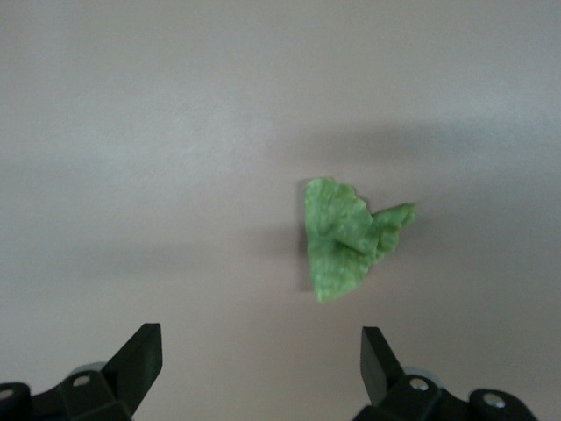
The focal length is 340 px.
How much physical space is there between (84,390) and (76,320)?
320 mm

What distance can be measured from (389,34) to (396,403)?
0.31 m

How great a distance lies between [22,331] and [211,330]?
0.21 metres

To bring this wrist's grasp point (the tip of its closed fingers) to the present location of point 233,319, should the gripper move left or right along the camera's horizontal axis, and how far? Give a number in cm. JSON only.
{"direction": "left", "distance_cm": 4.3}

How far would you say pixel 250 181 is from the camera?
33.5cm

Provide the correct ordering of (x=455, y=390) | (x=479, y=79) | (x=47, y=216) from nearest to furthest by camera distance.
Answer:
(x=479, y=79), (x=47, y=216), (x=455, y=390)

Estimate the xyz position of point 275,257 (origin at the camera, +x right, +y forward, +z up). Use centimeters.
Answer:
(-0.8, 35.0, -4.4)

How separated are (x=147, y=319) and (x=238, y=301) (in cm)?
10.3

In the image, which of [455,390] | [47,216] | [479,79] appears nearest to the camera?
[479,79]

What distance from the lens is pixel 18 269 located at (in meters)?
0.36

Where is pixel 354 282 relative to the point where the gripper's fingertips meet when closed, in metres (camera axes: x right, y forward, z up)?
(0.077, 0.153, -0.002)

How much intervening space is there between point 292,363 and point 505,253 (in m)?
0.25

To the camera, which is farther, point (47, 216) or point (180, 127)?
point (47, 216)

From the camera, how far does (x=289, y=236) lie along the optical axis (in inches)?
13.60

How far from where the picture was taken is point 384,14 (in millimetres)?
301

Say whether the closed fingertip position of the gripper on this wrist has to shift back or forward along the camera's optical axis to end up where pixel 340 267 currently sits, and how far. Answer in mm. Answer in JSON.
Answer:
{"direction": "forward", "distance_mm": 162}

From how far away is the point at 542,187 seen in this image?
0.33 meters

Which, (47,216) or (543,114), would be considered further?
(47,216)

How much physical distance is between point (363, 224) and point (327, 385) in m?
0.19

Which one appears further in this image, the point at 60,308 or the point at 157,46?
the point at 60,308

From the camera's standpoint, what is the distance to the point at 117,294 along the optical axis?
36.2 centimetres

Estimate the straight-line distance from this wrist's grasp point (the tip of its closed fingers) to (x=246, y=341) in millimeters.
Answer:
221

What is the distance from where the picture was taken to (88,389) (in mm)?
104

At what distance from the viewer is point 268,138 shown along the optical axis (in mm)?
326

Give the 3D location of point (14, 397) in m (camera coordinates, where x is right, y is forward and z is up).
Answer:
(-0.079, 0.100, -0.054)

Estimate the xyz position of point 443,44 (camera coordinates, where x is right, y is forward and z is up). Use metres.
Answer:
(0.144, 0.304, 0.153)

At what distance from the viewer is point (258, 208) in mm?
340
